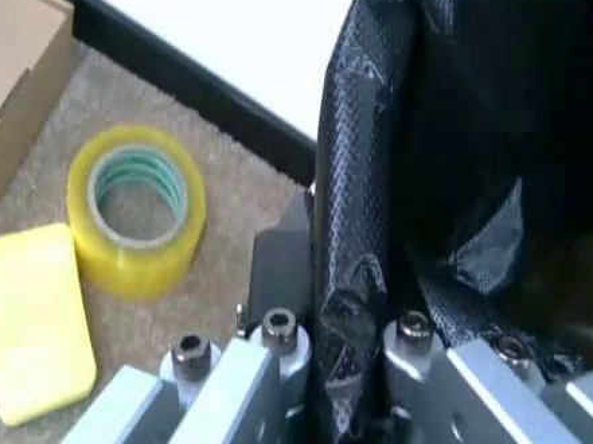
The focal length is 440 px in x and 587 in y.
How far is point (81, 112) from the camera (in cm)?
45.4
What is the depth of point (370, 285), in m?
0.101
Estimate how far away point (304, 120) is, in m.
0.476
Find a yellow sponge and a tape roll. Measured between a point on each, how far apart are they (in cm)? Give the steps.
Yellow sponge: pixel (45, 366), depth ≈ 32.5 cm
Tape roll: pixel (128, 265), depth ≈ 36.8 cm
Gap across the image ≈ 7.2 cm
Depth gap = 36.8 - 32.5 = 4.3 cm
Distance = √(gap across the image² + depth gap²) = √(7.2² + 4.3²) = 8.4 cm
